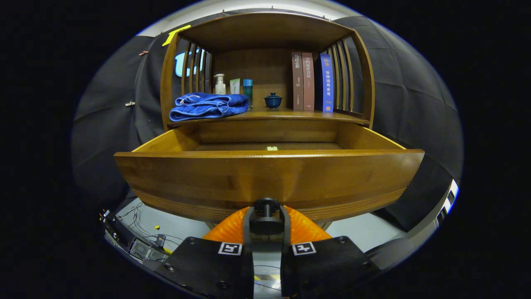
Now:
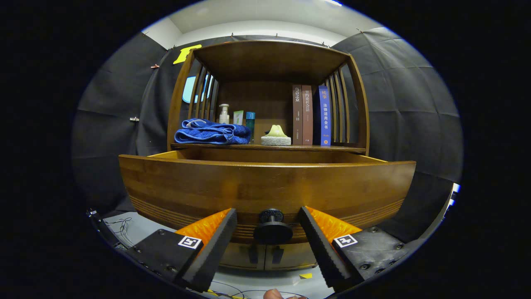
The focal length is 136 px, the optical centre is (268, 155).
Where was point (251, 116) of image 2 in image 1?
[248, 83]
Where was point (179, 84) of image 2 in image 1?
[167, 65]
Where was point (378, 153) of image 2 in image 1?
[382, 124]
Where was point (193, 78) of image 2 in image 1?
[182, 54]
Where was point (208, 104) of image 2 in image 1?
[201, 76]
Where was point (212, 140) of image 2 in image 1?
[207, 114]
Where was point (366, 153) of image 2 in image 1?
[369, 125]
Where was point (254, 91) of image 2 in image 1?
[250, 59]
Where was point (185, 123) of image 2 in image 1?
[178, 101]
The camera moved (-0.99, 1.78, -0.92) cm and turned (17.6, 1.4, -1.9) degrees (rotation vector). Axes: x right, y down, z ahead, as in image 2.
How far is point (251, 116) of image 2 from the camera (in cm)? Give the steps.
Match in image 1: (248, 83)
Lens distortion: too large to triangulate
Depth: about 52.6 cm
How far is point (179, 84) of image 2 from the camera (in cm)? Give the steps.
Match in image 1: (167, 65)
Lens distortion: too large to triangulate
Depth: about 27.1 cm
